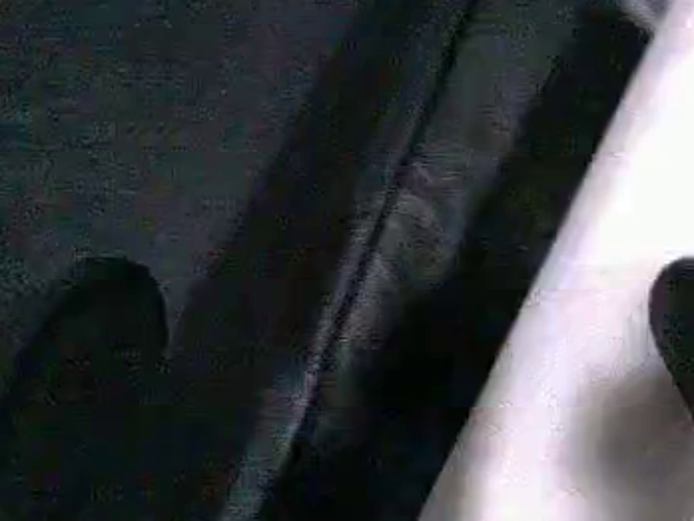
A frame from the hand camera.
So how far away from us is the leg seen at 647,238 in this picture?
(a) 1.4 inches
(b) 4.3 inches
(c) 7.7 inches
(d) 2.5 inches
b
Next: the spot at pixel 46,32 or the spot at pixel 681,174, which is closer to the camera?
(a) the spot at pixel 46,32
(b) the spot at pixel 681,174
b
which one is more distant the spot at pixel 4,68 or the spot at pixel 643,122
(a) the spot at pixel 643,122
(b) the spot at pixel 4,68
b
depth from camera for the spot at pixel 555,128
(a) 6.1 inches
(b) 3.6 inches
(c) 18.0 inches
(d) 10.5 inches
a
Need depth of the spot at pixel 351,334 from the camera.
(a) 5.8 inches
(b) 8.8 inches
a
